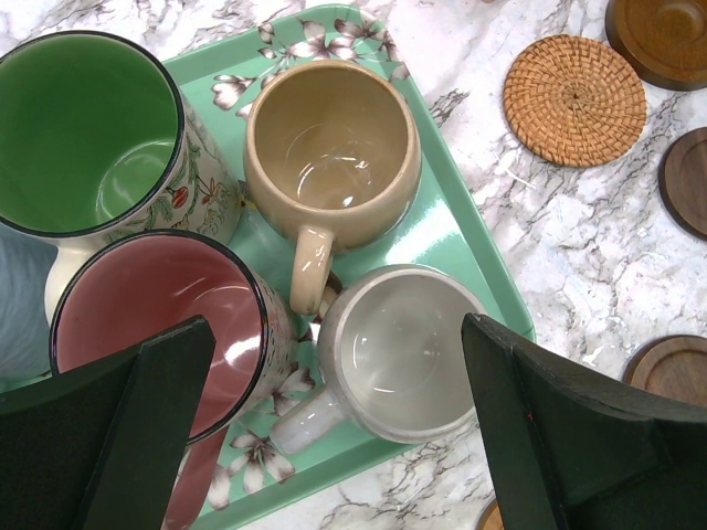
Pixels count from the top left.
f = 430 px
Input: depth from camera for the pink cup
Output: roughly 0.206 m
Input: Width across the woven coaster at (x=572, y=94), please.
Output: roughly 0.107 m
